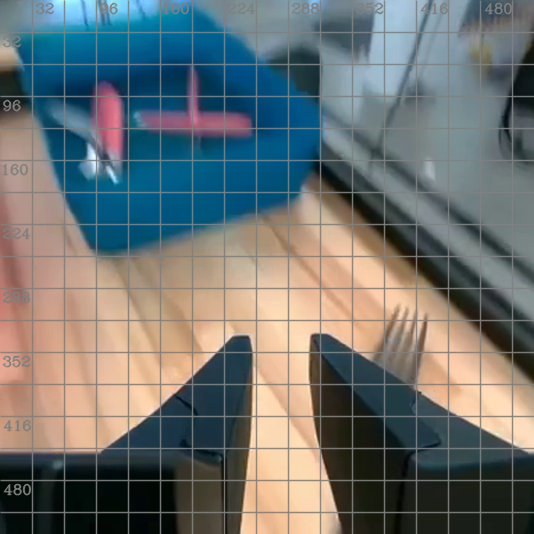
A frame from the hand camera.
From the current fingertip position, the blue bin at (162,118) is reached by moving 0.078 meters to the left, 0.033 meters up and 0.337 meters forward.
